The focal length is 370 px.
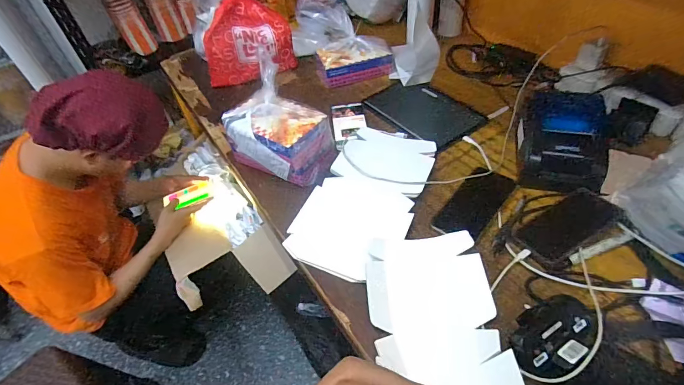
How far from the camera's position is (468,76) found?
918 mm

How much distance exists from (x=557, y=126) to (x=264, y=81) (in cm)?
51.4

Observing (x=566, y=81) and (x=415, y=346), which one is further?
(x=566, y=81)

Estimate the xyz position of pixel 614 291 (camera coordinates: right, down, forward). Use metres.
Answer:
(0.378, 0.138, 0.517)

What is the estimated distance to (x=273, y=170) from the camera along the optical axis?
70.2 centimetres

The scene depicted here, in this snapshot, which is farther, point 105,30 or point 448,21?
point 105,30

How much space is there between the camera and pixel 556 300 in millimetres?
489

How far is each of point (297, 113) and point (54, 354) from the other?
0.820 metres

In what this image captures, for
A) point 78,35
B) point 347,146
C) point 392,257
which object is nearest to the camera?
point 392,257

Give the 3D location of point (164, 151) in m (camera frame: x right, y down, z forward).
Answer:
(-0.845, -0.194, 1.736)

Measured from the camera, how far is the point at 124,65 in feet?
4.748

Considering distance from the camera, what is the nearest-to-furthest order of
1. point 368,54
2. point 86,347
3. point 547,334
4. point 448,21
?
1. point 547,334
2. point 368,54
3. point 448,21
4. point 86,347

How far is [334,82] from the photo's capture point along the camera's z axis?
94.7 centimetres

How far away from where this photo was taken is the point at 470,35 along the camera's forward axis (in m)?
0.967

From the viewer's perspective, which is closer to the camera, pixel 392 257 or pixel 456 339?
pixel 456 339

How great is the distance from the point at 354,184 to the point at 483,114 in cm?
35.4

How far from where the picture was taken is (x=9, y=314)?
1.425 m

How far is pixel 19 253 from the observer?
32.54 inches

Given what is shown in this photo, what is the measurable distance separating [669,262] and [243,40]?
0.921 meters

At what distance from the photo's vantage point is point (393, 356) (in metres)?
0.481

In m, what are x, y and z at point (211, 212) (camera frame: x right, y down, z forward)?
(-0.382, 0.058, 1.065)

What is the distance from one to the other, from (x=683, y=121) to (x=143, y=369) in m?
1.569

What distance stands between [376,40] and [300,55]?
0.794ft
